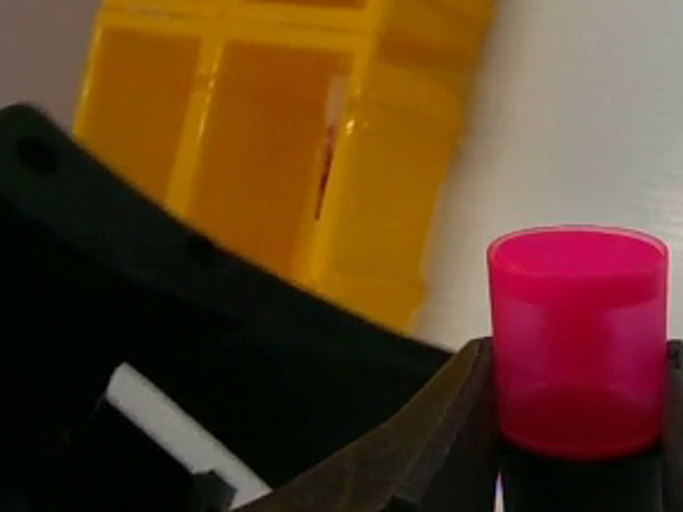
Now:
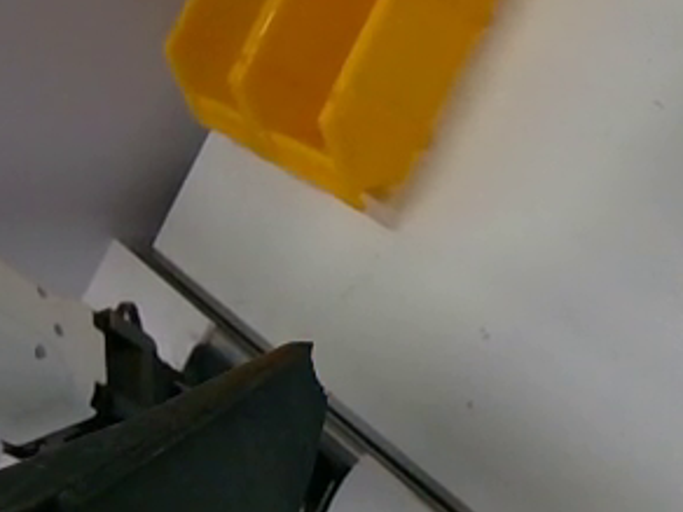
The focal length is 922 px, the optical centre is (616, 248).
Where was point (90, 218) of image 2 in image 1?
hidden
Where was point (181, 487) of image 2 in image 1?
on the gripper
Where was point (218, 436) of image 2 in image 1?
on the gripper
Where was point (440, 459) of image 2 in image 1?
out of view
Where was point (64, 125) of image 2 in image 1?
out of view
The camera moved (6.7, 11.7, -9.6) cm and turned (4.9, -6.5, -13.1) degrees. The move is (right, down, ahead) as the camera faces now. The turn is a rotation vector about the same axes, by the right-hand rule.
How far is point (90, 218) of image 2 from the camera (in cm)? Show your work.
In image 1: hidden, so can't triangulate
Depth ≈ 76.7 cm
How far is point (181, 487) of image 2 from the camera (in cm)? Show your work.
In image 1: it moves with the camera, so can't triangulate
Depth ≈ 10.2 cm
